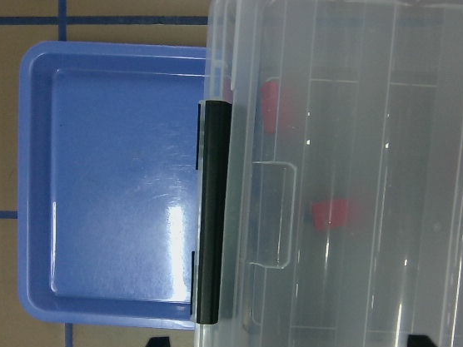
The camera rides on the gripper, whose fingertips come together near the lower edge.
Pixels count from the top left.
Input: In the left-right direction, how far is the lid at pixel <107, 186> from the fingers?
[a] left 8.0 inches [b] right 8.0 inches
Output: [a] left 8.0 inches
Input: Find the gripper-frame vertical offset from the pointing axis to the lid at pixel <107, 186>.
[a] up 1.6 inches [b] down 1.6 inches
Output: [a] up 1.6 inches
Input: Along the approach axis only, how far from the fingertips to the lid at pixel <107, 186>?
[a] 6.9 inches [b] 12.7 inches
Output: [b] 12.7 inches
